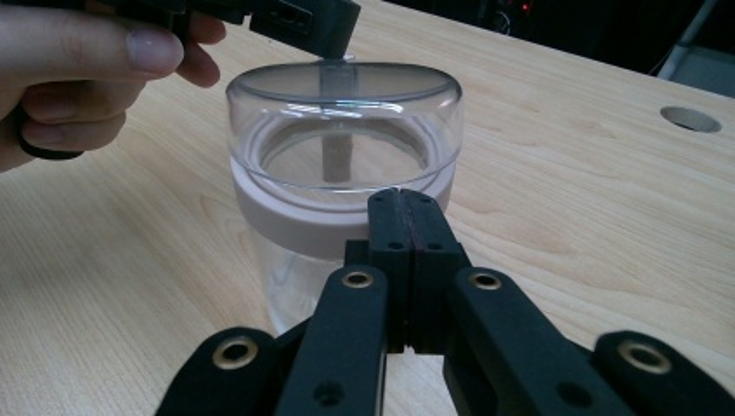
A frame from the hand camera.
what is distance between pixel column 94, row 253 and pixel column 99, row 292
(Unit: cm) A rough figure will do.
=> 3cm.
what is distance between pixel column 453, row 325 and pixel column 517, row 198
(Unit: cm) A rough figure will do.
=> 21cm.
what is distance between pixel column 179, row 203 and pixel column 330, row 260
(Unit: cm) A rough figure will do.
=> 18cm.
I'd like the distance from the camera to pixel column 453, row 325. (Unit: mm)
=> 75mm.
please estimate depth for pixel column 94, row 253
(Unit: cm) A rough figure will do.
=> 21cm.
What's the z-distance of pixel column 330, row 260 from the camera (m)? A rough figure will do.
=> 0.10m.
